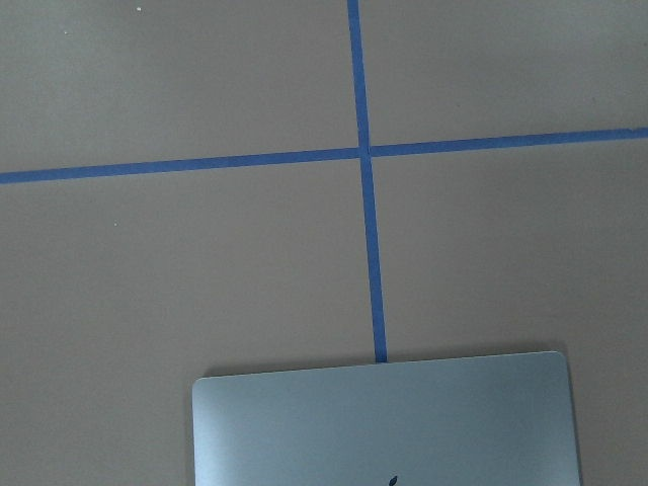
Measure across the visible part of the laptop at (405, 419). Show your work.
Physical size ≈ 30.8 cm
Edge pixels: (193, 419), (573, 419)
Size in the image = 573 - 193 = 380 px
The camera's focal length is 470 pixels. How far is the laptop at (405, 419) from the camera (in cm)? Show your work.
Distance from the camera = focal length · physical size / size in the image = 470 · 30.8 / 380 = 38.1 cm
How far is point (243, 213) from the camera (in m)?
0.41
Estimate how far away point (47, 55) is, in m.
0.43
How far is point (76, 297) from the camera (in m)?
0.41
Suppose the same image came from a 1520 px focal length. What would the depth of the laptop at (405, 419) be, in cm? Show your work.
Distance from the camera = focal length · physical size / size in the image = 1520 · 30.8 / 380 = 123.2 cm
